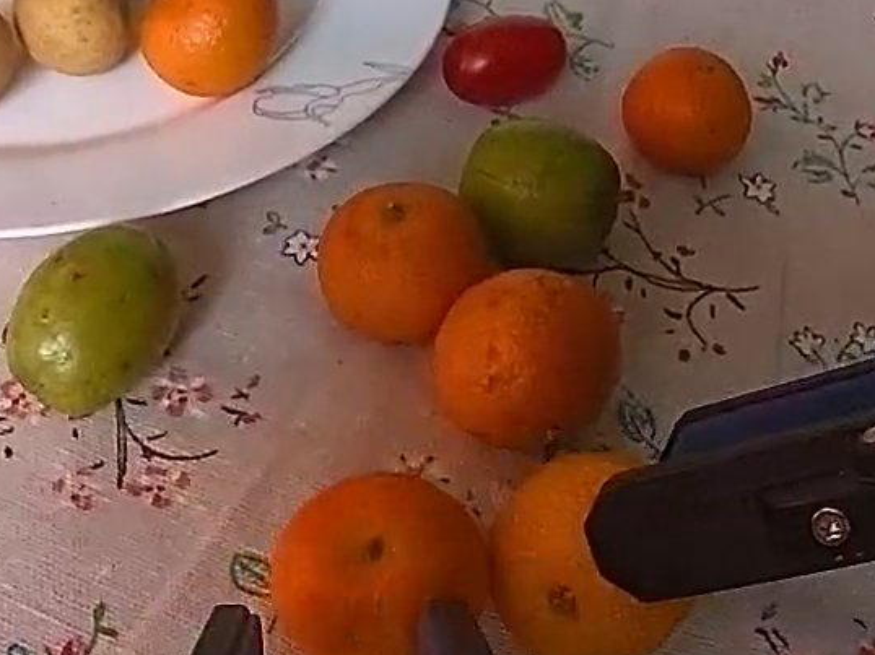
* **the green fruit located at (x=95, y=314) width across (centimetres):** 3.6
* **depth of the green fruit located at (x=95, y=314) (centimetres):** 20.5
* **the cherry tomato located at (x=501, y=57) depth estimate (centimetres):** 27.1
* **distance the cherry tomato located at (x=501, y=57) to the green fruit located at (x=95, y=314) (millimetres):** 119
